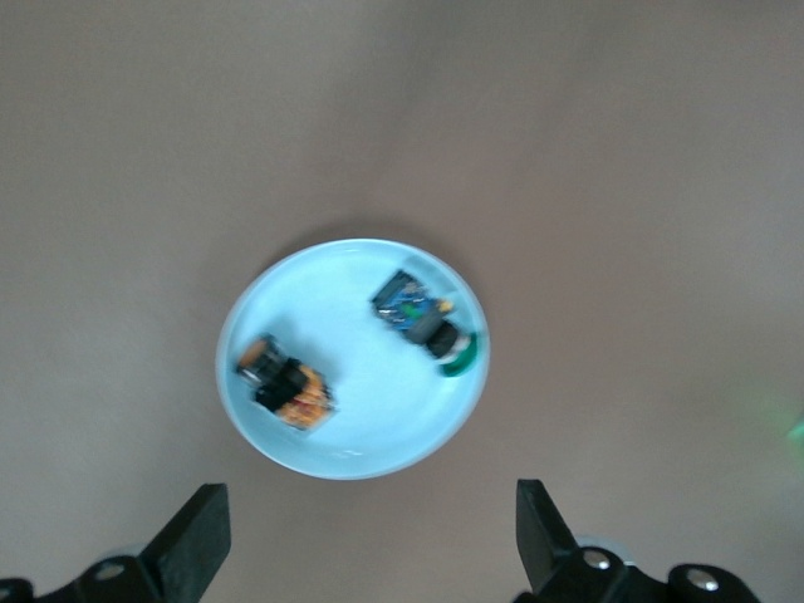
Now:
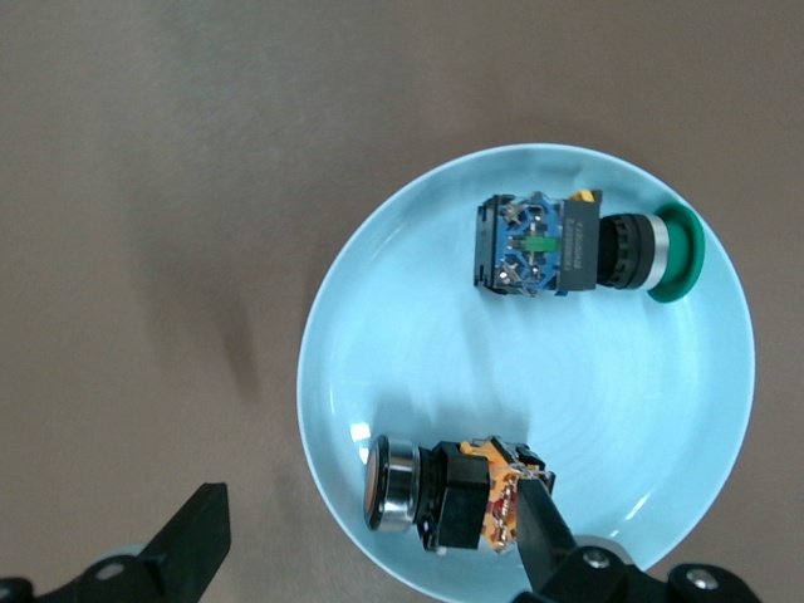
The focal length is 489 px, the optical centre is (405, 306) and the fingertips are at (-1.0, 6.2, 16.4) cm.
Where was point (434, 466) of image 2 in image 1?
[283, 366]
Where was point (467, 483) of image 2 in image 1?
[292, 383]
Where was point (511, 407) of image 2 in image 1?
[340, 367]
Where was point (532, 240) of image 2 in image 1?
[409, 307]
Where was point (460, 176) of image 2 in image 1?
[402, 251]
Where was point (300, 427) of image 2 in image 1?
[237, 306]
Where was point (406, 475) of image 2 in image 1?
[269, 361]
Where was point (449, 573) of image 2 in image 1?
[251, 419]
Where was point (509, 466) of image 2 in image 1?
[319, 391]
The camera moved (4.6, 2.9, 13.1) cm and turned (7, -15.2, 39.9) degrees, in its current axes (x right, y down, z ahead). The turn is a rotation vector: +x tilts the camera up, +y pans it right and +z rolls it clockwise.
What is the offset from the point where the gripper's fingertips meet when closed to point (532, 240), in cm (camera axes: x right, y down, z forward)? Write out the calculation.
In image 1: (409, 307)
Lens distortion: small
With the camera's turn undone = (409, 307) rotated by (-7, 15.2, -39.9) degrees = (552, 316)
Disparity in y = 316 − 240 = 76 px
Pixels from centre = 316 − 306 = 10 px
Depth = (focal length × move down − pixels from centre × move ahead) ÷ disparity = (489 × 2.9 − 10 × 13.1) ÷ 76 = (1418.1 − 131) ÷ 76 = 1287.1 ÷ 76 = 16.9 cm
Right of the camera = (x − centre x) × depth ÷ focal length = (532 − 405) × 16.9 ÷ 489 = 4.4 cm
Down from the camera = (y − centre y) × depth ÷ focal length = (240 − 306) × 16.9 ÷ 489 = -2.3 cm
From the fingertips = (right, down, depth) − fingertips = (4.4, -2.3, 16.9) − (-1.0, 6.2, 16.4) = (5.4, -8.5, 0.5) cm
Would the fingertips close on that exact spot? no
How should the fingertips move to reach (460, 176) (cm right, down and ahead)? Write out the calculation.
In image 1: (402, 251)
Lens distortion: small
With the camera's turn undone = (402, 251) rotated by (-7, 15.2, -39.9) degrees = (508, 277)
Disparity in y = 277 − 176 = 101 px
Pixels from centre = 277 − 306 = -29 px
Depth = (focal length × move down − pixels from centre × move ahead) ÷ disparity = (489 × 2.9 − (-29) × 13.1) ÷ 101 = (1418.1 − (-379.9)) ÷ 101 = 1798 ÷ 101 = 17.8 cm
Right of the camera = (x − centre x) × depth ÷ focal length = (460 − 405) × 17.8 ÷ 489 = 2.0 cm
Down from the camera = (y − centre y) × depth ÷ focal length = (176 − 306) × 17.8 ÷ 489 = -4.7 cm
From the fingertips = (right, down, depth) − fingertips = (2.0, -4.7, 17.8) − (-1.0, 6.2, 16.4) = (3.0, -10.9, 1.4) cm
Would the fingertips close on that exact spot? no
